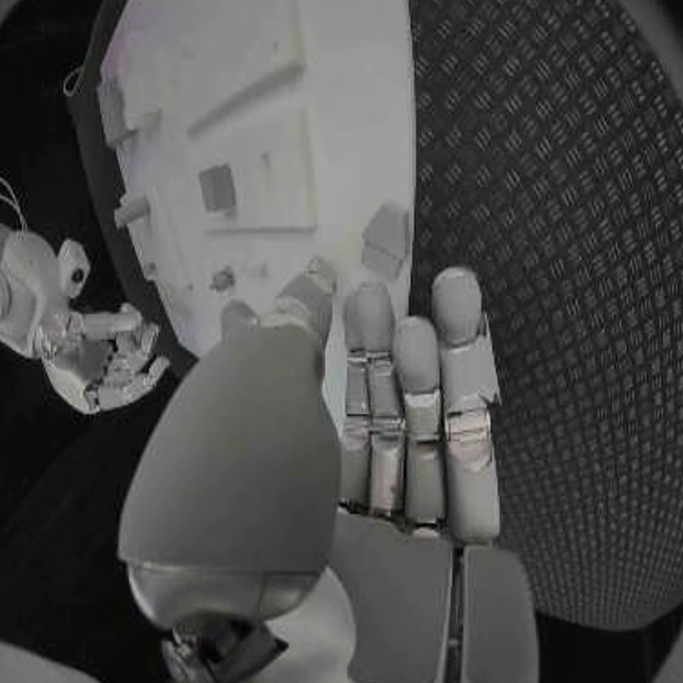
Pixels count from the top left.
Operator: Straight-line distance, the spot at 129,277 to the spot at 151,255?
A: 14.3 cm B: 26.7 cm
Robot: B
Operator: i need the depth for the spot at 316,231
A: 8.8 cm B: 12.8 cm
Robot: B
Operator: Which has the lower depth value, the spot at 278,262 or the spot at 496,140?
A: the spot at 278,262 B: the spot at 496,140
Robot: B
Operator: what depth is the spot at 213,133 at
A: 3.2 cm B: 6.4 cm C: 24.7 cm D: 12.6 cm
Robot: D
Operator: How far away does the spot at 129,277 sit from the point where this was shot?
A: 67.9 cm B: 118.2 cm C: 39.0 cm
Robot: C
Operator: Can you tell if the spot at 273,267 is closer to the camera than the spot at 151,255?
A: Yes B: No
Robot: A
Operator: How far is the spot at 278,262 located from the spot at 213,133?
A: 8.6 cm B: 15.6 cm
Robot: A
